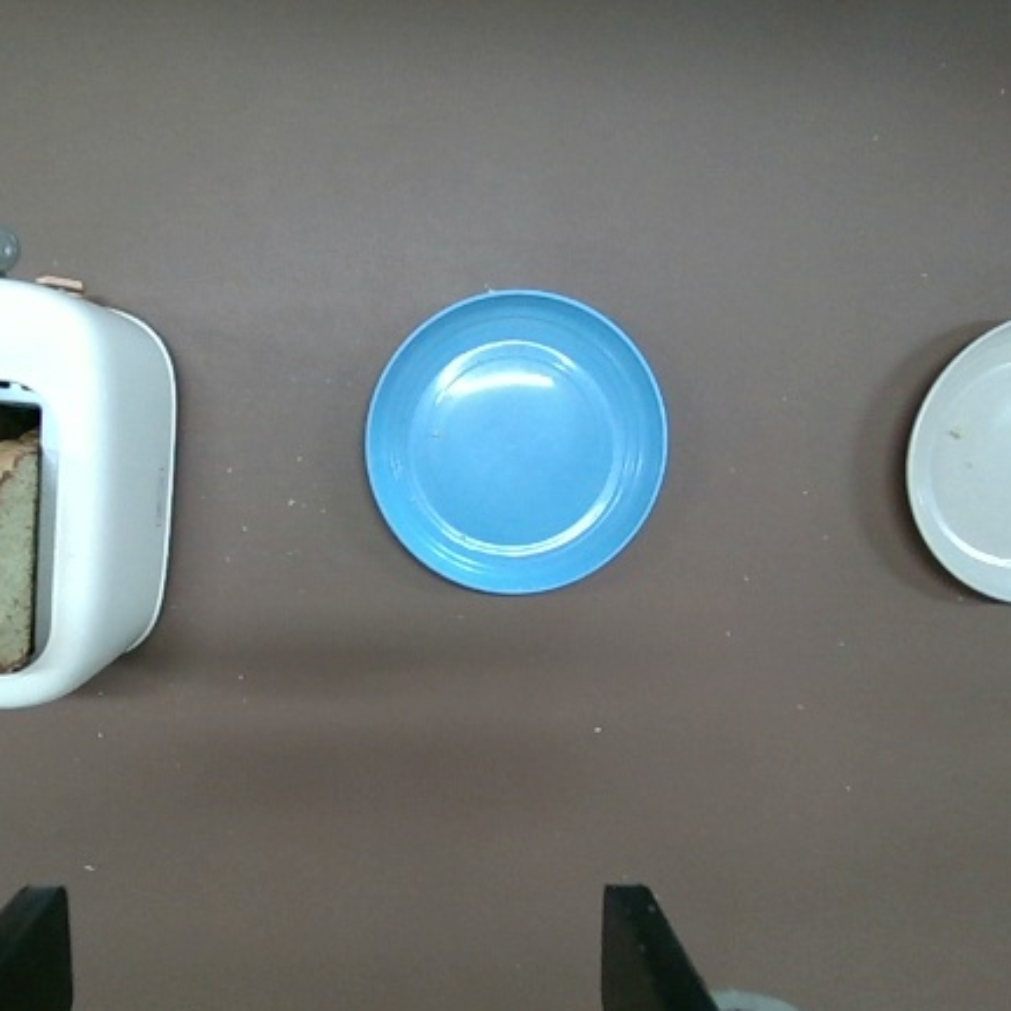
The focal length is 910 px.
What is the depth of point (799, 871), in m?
0.668
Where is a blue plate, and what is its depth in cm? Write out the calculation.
Pixel: (516, 417)
Opposite edges: (516, 291), (516, 593)
Apparent span = 593 - 291 = 302 px
Physical span ≈ 19.8 cm
Distance from the camera = focal length * physical span / apparent span = 910 * 19.8 / 302 = 59.7 cm
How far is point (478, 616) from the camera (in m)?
0.636
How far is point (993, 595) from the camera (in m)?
0.619
